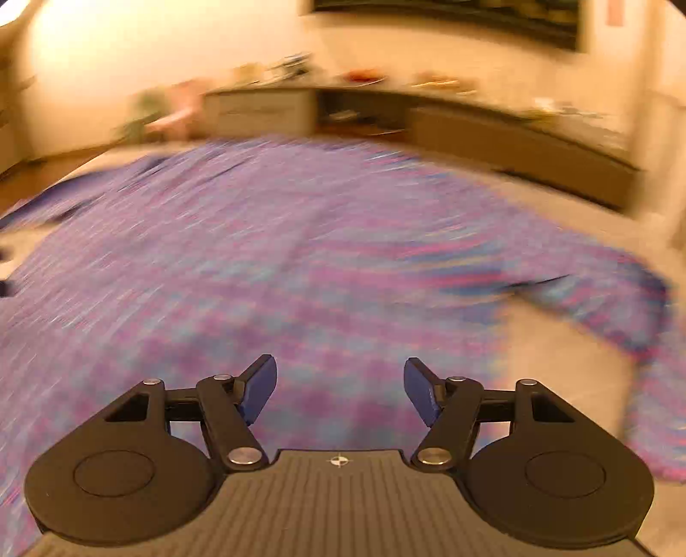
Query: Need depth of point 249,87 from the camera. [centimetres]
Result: 138.6
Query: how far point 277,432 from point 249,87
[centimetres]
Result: 173.7
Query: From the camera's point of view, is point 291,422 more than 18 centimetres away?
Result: No.
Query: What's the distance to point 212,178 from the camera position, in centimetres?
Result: 34.5
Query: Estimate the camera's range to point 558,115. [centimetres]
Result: 123.3
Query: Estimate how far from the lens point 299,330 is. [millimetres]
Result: 179
